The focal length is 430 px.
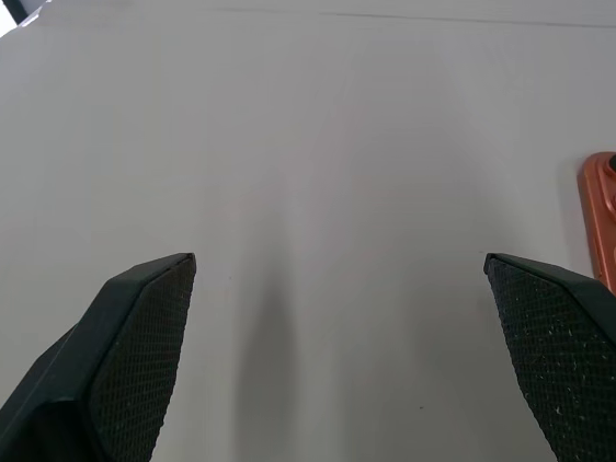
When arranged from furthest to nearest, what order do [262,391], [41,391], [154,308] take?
[262,391]
[154,308]
[41,391]

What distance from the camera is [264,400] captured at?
0.136 meters

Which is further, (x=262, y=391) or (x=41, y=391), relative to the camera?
(x=262, y=391)

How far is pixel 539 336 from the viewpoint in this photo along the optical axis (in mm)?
80

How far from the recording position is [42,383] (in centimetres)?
5.5

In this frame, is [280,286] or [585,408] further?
[280,286]

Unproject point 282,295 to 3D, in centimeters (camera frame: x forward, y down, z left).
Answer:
(16.0, 2.4, 1.0)

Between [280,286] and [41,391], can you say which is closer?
[41,391]

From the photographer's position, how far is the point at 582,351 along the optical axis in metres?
0.068

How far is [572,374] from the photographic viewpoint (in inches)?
2.75

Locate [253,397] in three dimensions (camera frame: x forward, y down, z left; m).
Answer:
(0.137, 0.053, 0.017)

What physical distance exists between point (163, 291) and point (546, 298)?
70 millimetres

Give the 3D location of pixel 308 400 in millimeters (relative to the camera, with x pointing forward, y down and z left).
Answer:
(136, 53, 0)

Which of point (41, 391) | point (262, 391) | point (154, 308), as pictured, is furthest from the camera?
point (262, 391)

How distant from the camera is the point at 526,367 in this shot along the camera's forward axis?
8.4 centimetres

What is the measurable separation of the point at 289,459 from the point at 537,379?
76 mm

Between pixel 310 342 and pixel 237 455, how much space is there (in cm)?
4.2

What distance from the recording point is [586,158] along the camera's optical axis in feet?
0.665

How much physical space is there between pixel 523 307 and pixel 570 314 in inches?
0.60

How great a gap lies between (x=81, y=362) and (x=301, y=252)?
11.7 cm

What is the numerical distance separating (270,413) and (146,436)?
0.069 m

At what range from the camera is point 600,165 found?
18.4 centimetres

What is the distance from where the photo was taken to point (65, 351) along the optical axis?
0.196ft
